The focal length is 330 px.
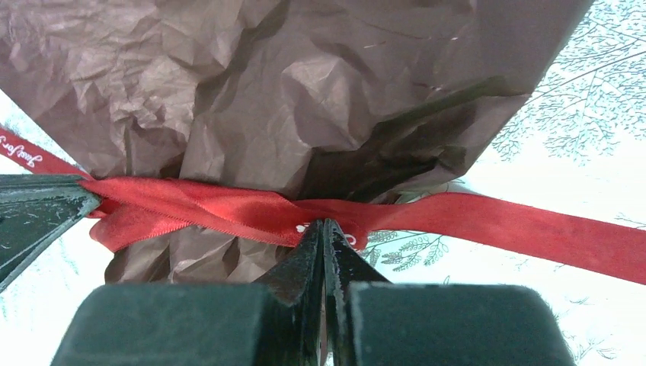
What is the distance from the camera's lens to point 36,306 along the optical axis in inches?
11.49

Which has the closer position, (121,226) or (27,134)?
(121,226)

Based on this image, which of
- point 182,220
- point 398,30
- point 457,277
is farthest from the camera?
point 457,277

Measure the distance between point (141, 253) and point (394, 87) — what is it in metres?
0.158

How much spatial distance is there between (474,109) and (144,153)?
0.521 ft

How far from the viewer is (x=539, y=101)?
16.8 centimetres

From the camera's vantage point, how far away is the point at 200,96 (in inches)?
6.12

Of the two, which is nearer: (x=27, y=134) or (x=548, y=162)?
(x=548, y=162)

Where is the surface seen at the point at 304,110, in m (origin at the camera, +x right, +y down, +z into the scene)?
(-0.009, -0.032, 0.139)

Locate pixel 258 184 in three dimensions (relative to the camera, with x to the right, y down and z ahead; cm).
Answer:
(-3.1, -0.1, 14.9)

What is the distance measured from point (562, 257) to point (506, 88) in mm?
92

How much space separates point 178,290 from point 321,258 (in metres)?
0.071

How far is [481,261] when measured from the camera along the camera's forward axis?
17.9 centimetres

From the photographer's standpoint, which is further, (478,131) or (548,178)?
(548,178)

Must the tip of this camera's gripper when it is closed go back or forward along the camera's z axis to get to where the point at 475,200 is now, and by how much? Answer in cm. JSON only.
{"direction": "forward", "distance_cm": 2.1}

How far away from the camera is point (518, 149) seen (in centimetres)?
17.2

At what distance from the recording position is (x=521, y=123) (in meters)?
0.171

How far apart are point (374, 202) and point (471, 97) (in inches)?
2.48

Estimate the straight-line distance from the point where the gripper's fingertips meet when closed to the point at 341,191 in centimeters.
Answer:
2.1

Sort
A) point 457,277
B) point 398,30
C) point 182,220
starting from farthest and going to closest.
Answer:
point 457,277
point 182,220
point 398,30

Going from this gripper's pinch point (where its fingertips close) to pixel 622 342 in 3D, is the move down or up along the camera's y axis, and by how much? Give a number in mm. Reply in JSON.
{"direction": "down", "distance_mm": 58}

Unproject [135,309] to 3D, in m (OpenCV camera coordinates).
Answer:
(-0.018, 0.012, 0.032)

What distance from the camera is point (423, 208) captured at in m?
0.164

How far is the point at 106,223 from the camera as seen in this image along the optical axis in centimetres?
18.0

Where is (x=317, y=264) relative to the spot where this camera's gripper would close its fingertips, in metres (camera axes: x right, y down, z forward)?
(-0.002, 0.004, -0.053)

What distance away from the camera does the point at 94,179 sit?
182mm
